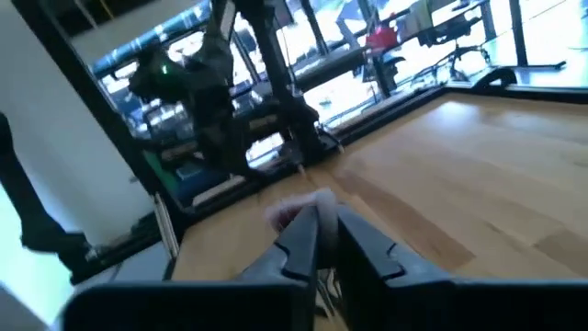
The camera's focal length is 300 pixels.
I need to know which of point <229, 227> and point <184, 13> is farther from the camera.
Point <184, 13>.
quick q: point <62, 162> under 5 metres from the cam? Reply YES or NO.
YES.
How do point <446, 20> and point <564, 97> compare, which is closer to the camera?
Point <564, 97>.
What distance separates point <78, 194> from the camera?
2.87 metres.
From point <78, 194>, how far is point <229, 227>?
3.03 metres.
What's the range from the camera to point <519, 40>?
2.83 metres.
